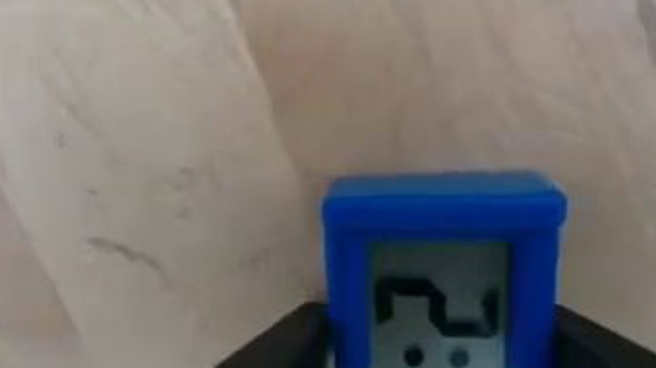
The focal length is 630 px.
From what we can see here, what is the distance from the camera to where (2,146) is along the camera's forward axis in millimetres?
97

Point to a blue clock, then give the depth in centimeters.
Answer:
(444, 355), 9.6 centimeters

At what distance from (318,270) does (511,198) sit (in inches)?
1.32

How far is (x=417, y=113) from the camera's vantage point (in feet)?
0.312

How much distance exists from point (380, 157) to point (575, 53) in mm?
33

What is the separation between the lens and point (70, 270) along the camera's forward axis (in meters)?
0.102

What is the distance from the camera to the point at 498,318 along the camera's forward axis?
9.4 centimetres

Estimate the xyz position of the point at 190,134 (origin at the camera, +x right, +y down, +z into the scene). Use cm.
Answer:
(-2.0, -0.7, 9.6)

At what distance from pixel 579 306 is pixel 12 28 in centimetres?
9.8

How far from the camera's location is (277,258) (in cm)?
10.1

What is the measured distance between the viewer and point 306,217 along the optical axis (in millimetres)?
100

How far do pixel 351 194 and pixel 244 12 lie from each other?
0.030 m

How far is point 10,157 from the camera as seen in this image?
0.097 m

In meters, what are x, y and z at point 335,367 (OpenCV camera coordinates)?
(0.001, 0.028, 0.096)

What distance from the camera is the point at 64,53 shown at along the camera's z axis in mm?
93
